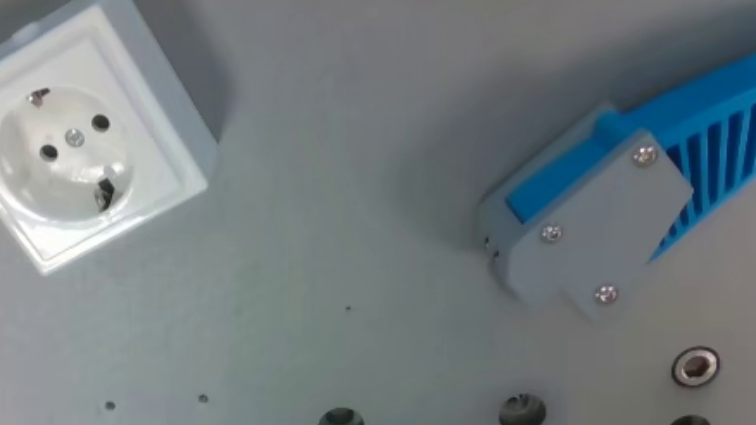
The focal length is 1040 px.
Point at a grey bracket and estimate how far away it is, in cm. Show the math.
Location: (611, 220)
Endpoints: (508, 286), (667, 156)
Span in the image = sqrt((667 - 508)**2 + (286 - 156)**2) = 205 px
Actual span ~ 6.1 cm
Depth = focal length * actual span / span in the image = 1040 * 6.1 / 205 = 30.9 cm
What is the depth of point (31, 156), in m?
0.319
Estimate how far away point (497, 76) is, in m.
0.348
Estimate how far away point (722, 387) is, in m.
0.408
